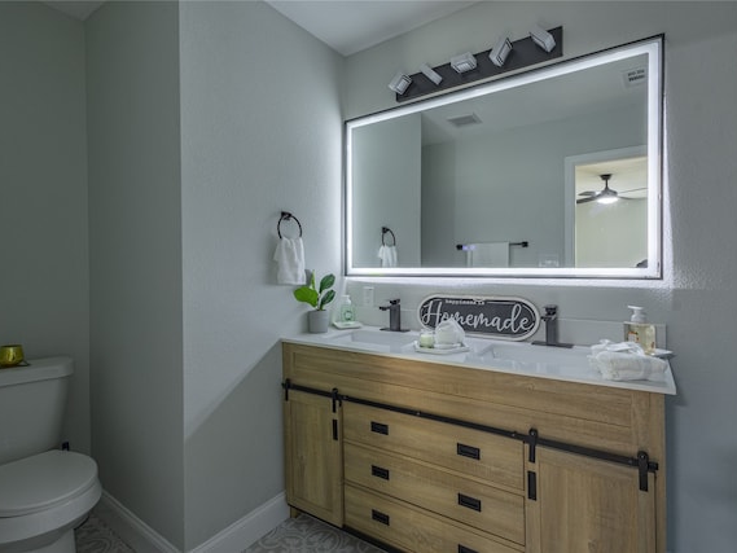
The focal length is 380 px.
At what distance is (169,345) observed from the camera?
5.21ft

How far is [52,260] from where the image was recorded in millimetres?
1961

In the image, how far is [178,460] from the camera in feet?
5.11

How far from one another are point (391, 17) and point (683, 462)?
2.32 meters

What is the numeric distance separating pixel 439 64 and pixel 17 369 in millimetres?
2394

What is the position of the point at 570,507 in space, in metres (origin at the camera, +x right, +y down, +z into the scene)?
(0.63, 0.71, 1.17)

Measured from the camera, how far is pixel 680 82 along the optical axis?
4.51 ft

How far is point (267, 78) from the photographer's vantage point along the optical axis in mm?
1856

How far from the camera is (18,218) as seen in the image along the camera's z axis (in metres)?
1.87

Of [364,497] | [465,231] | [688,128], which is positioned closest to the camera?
[688,128]

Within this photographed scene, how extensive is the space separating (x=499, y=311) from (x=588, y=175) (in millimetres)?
696

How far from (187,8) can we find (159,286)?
3.67ft

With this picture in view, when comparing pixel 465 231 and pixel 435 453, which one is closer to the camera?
pixel 435 453

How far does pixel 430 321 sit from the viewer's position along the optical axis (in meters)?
1.96

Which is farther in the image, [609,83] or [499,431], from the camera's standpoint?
[609,83]

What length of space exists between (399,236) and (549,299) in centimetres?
88

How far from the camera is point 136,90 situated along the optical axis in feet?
5.68

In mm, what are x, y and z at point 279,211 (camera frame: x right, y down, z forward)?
(-440, -320, 1915)

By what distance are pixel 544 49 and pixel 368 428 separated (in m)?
1.77

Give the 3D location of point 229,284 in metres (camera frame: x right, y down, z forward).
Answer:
(-0.61, 0.03, 1.70)

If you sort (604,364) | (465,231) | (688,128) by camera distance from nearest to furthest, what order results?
(604,364), (688,128), (465,231)

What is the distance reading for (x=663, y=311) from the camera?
4.61 ft

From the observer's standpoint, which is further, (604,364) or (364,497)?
(364,497)
